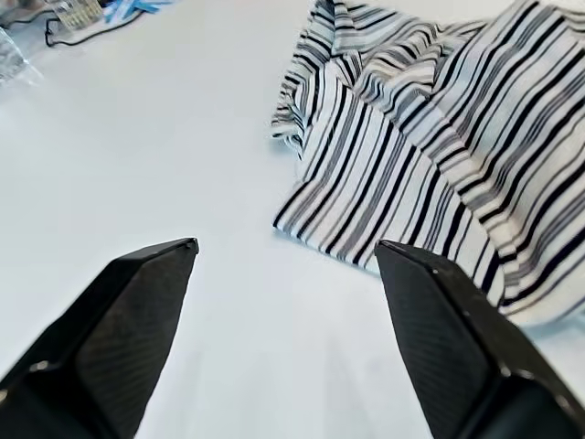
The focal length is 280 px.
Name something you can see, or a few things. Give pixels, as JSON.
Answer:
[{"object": "cable", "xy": [47, 34]}]

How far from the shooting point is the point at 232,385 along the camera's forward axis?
0.452 ft

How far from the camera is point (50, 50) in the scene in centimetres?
45.1

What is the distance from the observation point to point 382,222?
170mm

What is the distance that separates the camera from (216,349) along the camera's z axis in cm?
14.9

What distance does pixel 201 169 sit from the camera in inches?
8.76

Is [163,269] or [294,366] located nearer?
[163,269]

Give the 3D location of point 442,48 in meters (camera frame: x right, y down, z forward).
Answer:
(0.124, -0.157, 0.231)

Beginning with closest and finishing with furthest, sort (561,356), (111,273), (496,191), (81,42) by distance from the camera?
(111,273)
(561,356)
(496,191)
(81,42)

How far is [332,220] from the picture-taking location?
17.6cm

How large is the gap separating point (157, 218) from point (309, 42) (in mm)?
195

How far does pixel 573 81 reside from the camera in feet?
0.463

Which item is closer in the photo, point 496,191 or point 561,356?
point 561,356

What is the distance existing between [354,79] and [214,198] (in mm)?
149

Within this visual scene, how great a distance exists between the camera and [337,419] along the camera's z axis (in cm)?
12.3

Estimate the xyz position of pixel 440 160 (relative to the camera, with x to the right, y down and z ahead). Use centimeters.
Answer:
(9.5, -4.9, 18.0)

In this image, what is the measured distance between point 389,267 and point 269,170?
0.142 m

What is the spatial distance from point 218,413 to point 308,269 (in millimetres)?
84
